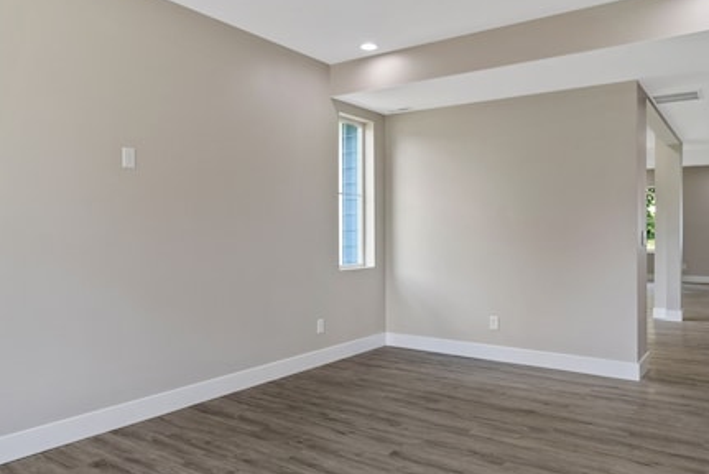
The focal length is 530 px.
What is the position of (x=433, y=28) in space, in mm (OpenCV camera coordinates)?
(613, -1606, 4007)

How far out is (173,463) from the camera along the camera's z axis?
2939mm

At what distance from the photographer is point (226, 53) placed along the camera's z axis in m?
4.07

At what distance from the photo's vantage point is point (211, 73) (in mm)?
3967

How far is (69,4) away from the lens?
317 centimetres

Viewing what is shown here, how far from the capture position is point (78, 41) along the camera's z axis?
3.22 meters

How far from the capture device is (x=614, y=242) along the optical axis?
4407 mm

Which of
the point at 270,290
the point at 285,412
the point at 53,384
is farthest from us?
the point at 270,290

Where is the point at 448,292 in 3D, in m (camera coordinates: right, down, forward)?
(0.97, 0.57, 5.40)

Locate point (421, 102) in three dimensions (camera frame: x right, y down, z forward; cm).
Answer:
(67, -132, 513)

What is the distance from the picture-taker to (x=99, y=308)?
3.34 meters

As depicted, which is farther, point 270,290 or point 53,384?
point 270,290

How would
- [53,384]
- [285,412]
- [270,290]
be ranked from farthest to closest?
[270,290]
[285,412]
[53,384]

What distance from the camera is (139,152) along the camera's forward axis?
3538 millimetres

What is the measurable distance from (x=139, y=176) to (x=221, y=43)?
4.09ft

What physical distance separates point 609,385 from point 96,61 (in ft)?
14.4

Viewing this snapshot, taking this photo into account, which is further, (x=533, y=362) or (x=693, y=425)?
(x=533, y=362)

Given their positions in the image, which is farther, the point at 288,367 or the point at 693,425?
the point at 288,367

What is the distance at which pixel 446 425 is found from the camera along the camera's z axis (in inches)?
135

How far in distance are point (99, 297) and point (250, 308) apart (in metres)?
1.24

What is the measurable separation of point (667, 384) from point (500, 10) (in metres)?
3.25

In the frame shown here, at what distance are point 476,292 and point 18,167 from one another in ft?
12.8

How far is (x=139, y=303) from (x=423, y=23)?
283 cm
